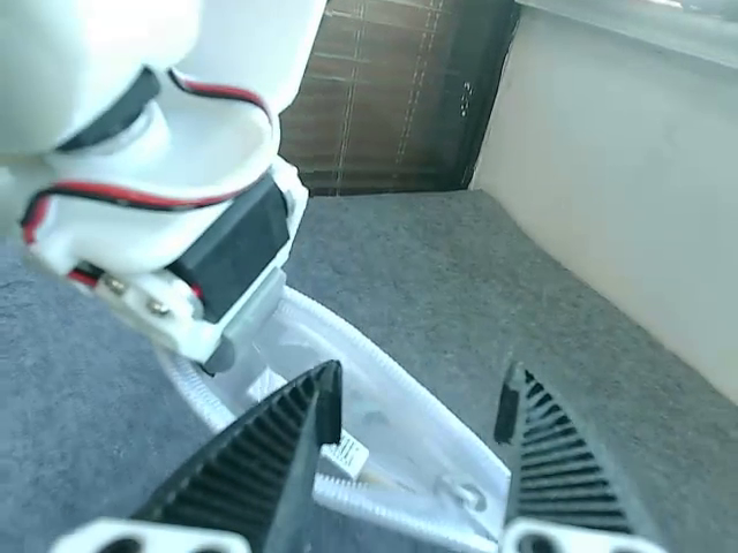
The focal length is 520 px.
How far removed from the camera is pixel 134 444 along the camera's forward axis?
1.001ft

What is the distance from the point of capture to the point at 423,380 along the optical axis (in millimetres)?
400

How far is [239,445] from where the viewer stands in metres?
0.10

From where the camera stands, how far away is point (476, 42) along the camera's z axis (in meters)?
0.64

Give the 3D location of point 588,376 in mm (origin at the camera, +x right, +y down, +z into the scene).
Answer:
(177, 86, 450)

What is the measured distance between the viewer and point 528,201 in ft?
2.15

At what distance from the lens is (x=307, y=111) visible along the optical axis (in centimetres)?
60.9

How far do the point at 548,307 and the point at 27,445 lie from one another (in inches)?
17.54

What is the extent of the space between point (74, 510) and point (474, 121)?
614mm

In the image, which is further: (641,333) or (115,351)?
(641,333)

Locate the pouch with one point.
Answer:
(381,427)

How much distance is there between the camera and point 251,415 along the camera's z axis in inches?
4.07

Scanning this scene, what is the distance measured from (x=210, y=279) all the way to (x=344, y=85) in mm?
542

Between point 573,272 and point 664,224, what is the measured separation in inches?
4.90

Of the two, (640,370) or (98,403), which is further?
(640,370)

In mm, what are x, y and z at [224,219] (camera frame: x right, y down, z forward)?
(-35, -12, 113)

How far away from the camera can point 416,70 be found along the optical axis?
0.63 m

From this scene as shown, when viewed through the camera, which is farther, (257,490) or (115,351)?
(115,351)
